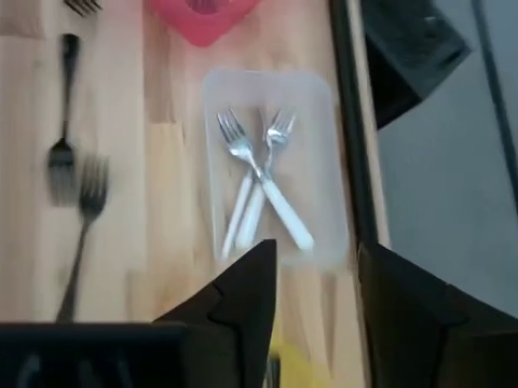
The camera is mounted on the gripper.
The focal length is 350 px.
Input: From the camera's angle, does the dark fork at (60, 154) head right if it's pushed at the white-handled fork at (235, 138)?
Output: yes
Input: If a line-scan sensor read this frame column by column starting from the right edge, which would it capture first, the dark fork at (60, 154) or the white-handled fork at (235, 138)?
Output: the white-handled fork
